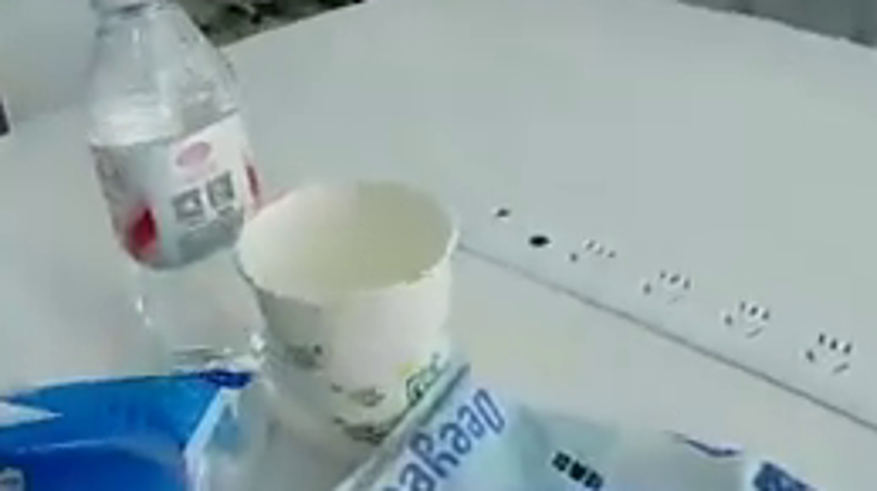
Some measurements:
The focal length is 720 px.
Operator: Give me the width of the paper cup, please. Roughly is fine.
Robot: roughly 58 millimeters
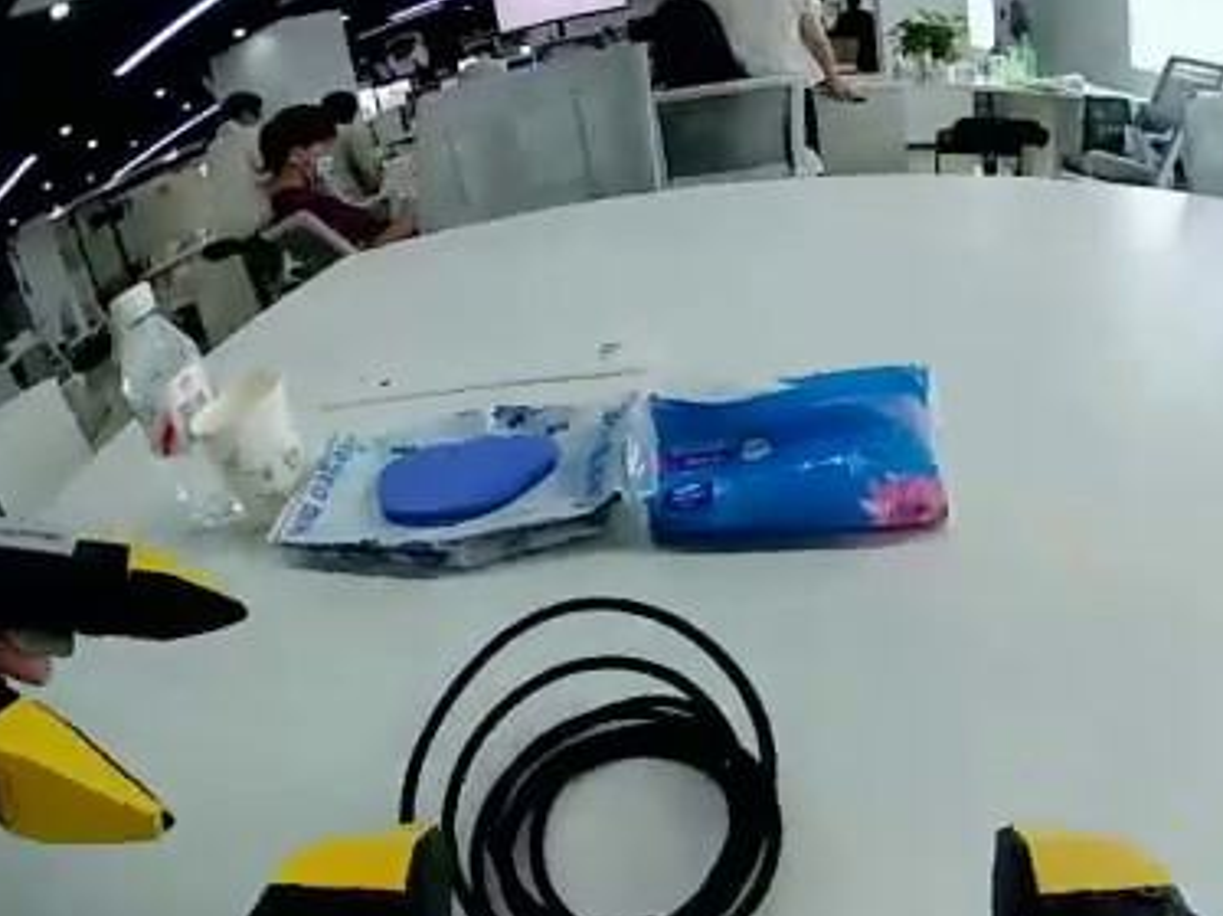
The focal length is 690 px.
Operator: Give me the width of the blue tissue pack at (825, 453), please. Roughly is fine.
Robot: roughly 76 millimeters
